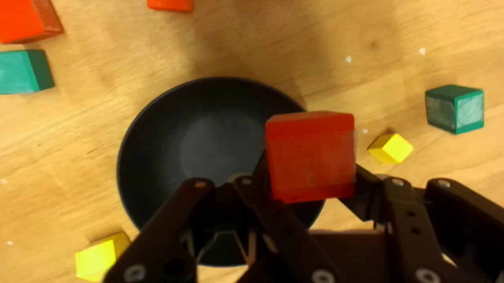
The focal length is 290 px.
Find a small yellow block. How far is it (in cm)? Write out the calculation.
Position in the image: (391, 148)
Edge pixels: (378, 138), (403, 160)
Size in the image = sqrt((403 - 378)^2 + (160 - 138)^2) = 33 px
Physical size: about 3.2 cm
Depth = focal length * physical size / size in the image = 290 * 3.2 / 33 = 28.1 cm
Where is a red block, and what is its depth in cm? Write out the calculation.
Position in the image: (310, 146)
Edge pixels: (267, 160), (354, 152)
Size in the image = sqrt((354 - 267)^2 + (160 - 152)^2) = 87 px
Physical size: about 3.9 cm
Depth = focal length * physical size / size in the image = 290 * 3.9 / 87 = 13.0 cm
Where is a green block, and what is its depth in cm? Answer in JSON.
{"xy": [454, 101], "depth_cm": 25.6}
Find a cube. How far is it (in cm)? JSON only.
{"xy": [30, 24], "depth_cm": 21.7}
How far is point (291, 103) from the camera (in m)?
0.220
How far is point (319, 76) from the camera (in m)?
0.276
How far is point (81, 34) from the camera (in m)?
0.246
